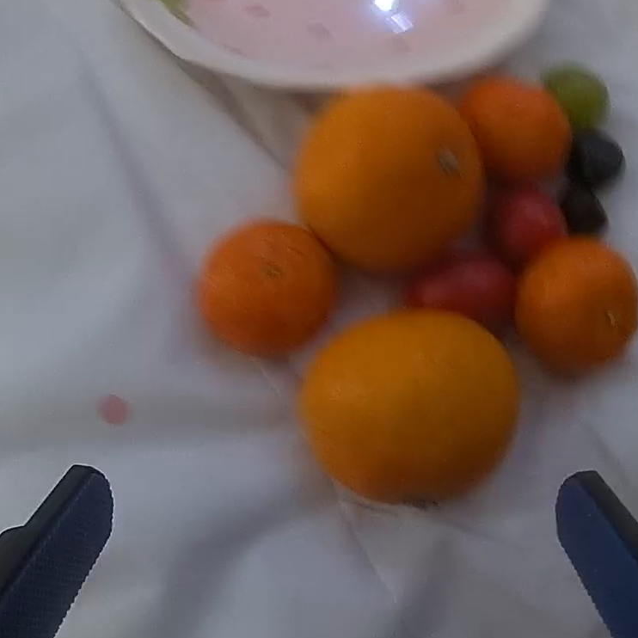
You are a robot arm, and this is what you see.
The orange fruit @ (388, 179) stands 0.030 m high.
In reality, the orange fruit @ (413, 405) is 0.060 m wide.
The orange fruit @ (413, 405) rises 0.031 m from the table.
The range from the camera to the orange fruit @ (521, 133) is 0.168 m.
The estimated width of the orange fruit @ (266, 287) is 0.042 m.
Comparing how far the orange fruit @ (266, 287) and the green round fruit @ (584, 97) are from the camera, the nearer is the orange fruit.
